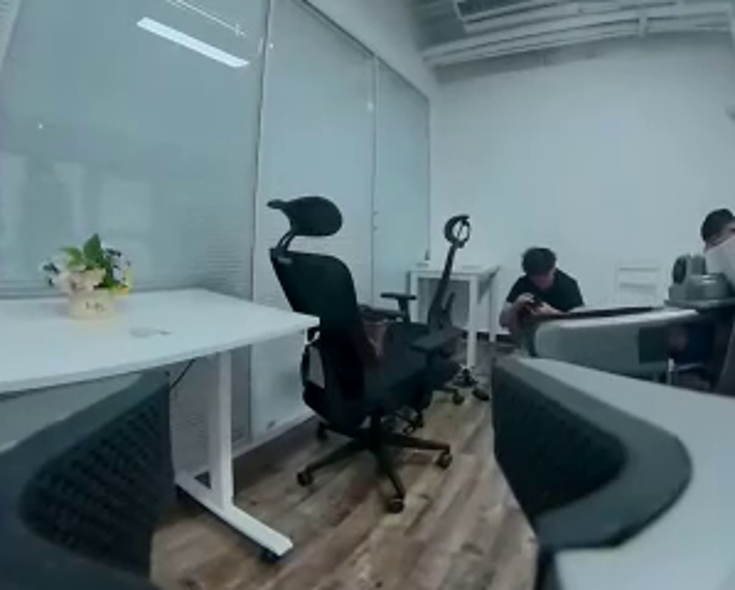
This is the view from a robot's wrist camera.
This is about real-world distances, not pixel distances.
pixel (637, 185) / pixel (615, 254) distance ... 2.1 feet.
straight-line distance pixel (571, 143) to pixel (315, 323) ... 10.4 feet.
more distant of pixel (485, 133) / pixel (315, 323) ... Pixel (485, 133).
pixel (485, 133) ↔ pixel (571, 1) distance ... 4.8 feet.
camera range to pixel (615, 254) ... 10.0 feet.
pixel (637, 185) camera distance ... 9.5 feet.
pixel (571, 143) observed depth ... 10.0 feet.
